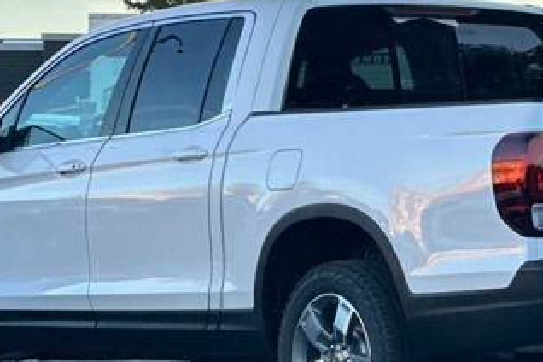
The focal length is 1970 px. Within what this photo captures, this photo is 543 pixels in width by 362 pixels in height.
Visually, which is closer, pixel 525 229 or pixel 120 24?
pixel 525 229

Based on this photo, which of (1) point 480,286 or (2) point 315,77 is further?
(2) point 315,77

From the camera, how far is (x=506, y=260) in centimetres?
732

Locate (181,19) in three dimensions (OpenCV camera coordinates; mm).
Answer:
(-420, -758, 9298)

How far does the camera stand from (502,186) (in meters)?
7.31

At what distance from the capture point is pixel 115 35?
381 inches

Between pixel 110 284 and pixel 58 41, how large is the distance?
179 ft

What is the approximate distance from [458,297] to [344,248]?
1.05m

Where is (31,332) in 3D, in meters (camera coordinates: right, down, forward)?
(-1.17, 0.74, 9.68)

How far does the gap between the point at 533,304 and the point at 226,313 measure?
179cm

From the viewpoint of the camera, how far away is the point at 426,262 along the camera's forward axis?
761 centimetres

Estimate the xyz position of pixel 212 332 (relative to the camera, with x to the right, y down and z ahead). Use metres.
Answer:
(-0.26, 0.67, 8.70)

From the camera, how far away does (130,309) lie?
357 inches

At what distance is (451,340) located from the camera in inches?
297

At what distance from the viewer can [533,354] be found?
7.48m

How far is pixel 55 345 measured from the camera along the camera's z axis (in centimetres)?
966

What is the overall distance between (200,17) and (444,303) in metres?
2.31

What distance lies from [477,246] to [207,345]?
178 centimetres

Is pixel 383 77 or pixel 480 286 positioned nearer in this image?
pixel 480 286

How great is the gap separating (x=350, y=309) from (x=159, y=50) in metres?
1.96

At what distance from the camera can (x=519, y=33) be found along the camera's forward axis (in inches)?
378
